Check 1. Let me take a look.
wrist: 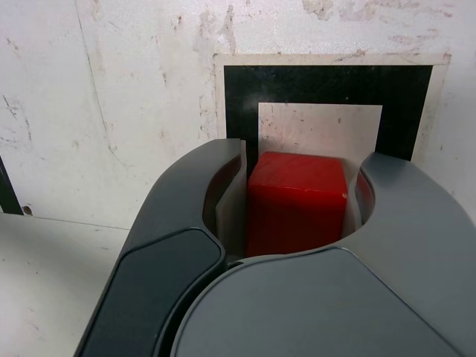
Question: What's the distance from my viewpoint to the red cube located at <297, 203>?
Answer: Roughly 12.0 cm.

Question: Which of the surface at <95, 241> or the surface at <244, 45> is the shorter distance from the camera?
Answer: The surface at <244, 45>.

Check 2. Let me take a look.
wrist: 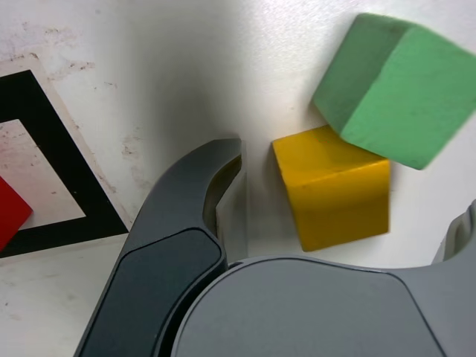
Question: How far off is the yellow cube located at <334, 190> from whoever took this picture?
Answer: Roughly 11.5 cm.

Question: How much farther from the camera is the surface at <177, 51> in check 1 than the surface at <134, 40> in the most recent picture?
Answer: 3.2 cm.

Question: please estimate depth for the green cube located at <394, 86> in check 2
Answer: Roughly 9.4 cm.

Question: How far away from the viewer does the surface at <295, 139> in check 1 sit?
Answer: Roughly 15.3 cm.

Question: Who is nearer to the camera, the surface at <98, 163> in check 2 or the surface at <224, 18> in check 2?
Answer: The surface at <224, 18> in check 2.

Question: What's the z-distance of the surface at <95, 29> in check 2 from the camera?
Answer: Roughly 11.3 cm.

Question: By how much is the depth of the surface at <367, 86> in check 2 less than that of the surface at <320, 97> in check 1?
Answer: 4.5 cm.

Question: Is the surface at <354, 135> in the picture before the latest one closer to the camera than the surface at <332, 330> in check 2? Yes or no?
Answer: No.

